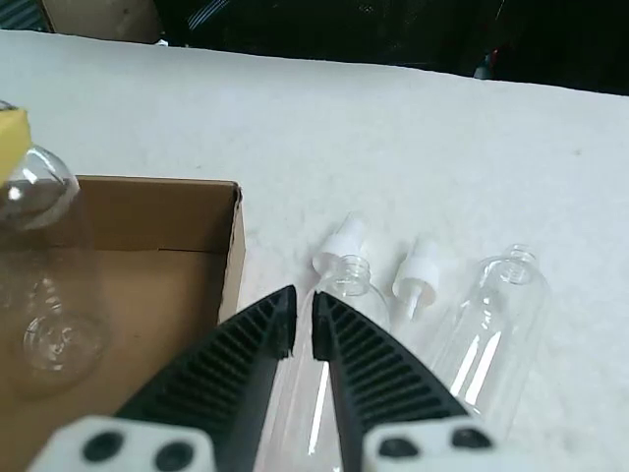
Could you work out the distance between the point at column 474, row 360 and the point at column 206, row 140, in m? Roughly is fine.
0.27 meters
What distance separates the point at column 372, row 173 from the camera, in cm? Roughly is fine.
36 centimeters
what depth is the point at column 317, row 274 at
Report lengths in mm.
281 millimeters
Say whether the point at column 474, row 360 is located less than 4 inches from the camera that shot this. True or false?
false
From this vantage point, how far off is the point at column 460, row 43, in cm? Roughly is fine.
65 centimeters
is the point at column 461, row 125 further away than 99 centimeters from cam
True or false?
false
